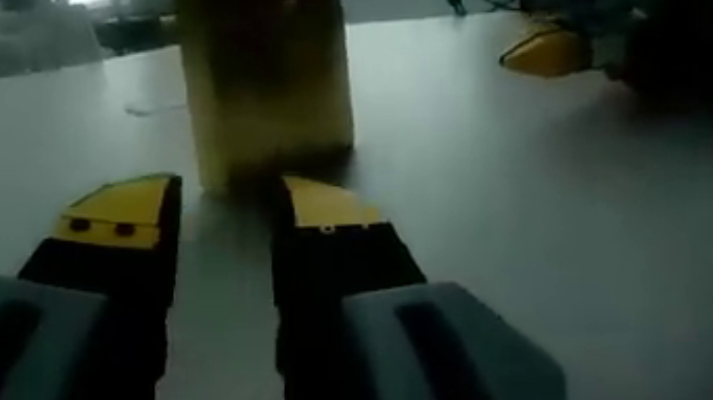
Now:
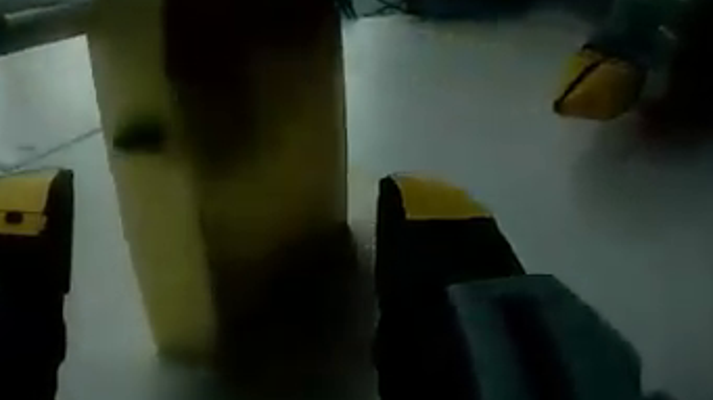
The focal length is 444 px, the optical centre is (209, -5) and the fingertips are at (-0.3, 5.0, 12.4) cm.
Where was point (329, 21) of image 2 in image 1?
[337, 26]
